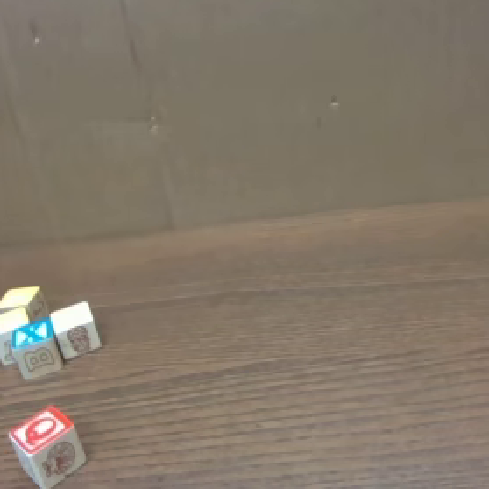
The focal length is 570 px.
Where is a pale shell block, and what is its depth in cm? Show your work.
Location: (74, 325)
Endpoints: (67, 306), (83, 353)
Size in pixels = √((83 - 67)² + (353 - 306)²) = 50 px
Physical size ≈ 3.9 cm
Distance from the camera = focal length × physical size / size in pixels = 570 × 3.9 / 50 = 44.5 cm
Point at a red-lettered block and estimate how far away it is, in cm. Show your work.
Location: (42, 439)
Endpoints: (31, 419), (66, 476)
Size in pixels = √((66 - 31)² + (476 - 419)²) = 67 px
Physical size ≈ 4.0 cm
Distance from the camera = focal length × physical size / size in pixels = 570 × 4.0 / 67 = 34.0 cm
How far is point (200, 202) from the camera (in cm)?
64.3
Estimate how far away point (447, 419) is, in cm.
33.8
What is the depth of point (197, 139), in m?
0.612
